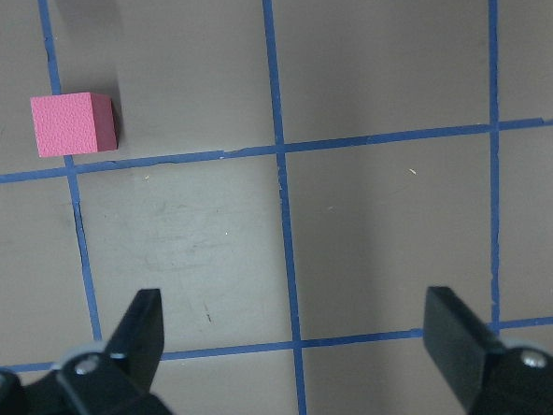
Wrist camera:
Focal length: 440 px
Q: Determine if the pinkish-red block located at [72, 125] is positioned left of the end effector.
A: yes
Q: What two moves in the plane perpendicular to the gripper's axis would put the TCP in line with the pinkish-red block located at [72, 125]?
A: left 0.205 m, then up 0.043 m
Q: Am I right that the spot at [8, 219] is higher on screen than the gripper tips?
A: yes
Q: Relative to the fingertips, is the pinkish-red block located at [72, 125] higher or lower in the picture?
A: higher
